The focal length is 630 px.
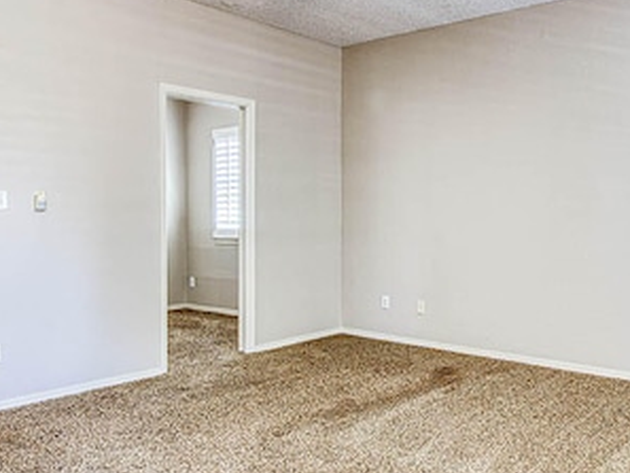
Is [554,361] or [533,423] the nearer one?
[533,423]

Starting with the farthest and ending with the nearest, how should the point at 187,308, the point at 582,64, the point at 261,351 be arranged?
1. the point at 187,308
2. the point at 261,351
3. the point at 582,64

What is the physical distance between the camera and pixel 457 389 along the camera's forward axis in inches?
161

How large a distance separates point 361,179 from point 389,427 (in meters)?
2.87

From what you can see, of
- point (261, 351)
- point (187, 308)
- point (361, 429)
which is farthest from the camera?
point (187, 308)

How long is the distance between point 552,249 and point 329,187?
7.07 ft

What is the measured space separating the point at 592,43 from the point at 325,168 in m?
2.53

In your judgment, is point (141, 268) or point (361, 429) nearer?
point (361, 429)

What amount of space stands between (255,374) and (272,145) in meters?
1.91

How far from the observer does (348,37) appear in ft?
18.1

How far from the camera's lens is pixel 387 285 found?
5651 millimetres

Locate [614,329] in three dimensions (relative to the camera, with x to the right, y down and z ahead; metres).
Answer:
(2.10, 0.65, 4.24)

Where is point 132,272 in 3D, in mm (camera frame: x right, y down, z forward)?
(-1213, 240, 4465)

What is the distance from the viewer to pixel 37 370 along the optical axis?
13.2 feet

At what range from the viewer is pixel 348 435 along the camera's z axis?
329 centimetres

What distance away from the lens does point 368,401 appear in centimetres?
387

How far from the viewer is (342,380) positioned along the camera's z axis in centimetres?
435

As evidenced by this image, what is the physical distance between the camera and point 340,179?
5945 mm

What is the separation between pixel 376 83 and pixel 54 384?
3503 mm

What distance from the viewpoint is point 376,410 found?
3.70 m

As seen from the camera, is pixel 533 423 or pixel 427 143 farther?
pixel 427 143

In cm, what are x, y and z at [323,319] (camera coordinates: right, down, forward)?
(10, 75, 584)

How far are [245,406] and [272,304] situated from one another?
1.63 m
